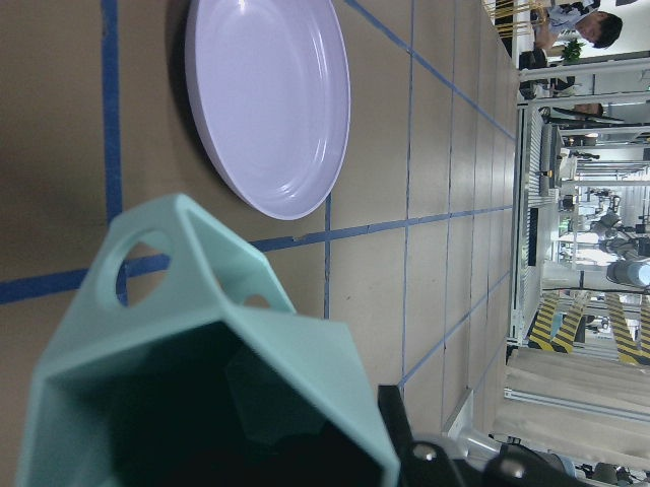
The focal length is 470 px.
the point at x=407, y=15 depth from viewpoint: 64.1 cm
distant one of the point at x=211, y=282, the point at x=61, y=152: the point at x=61, y=152
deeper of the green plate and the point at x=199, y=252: not found
